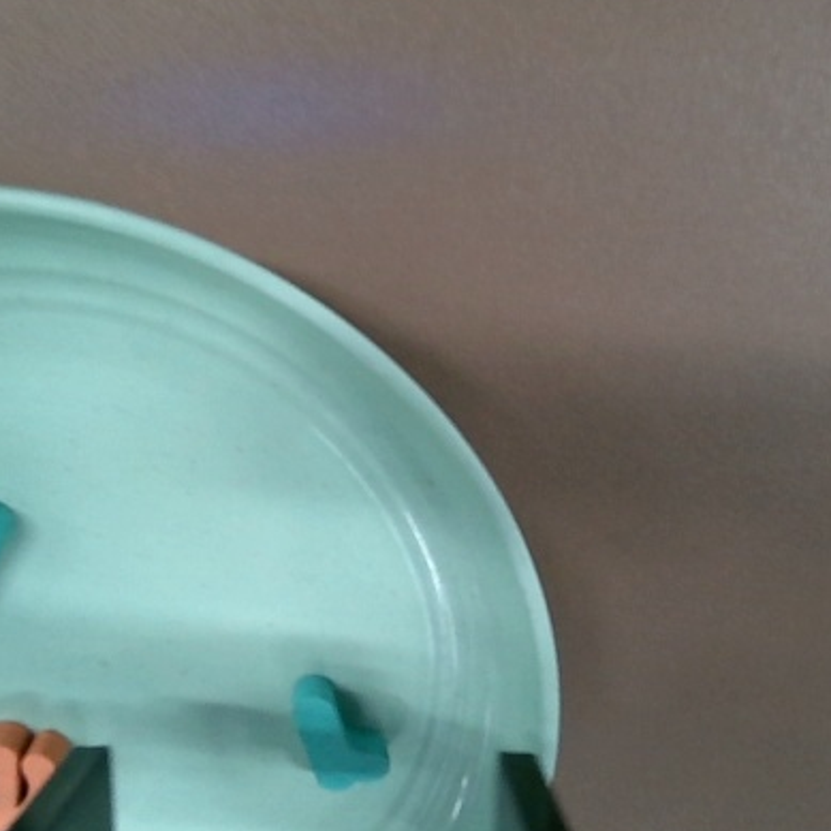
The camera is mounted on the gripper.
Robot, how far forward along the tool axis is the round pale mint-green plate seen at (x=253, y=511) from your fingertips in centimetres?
0.5cm.
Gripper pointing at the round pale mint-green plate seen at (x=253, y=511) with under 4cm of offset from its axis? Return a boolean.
False
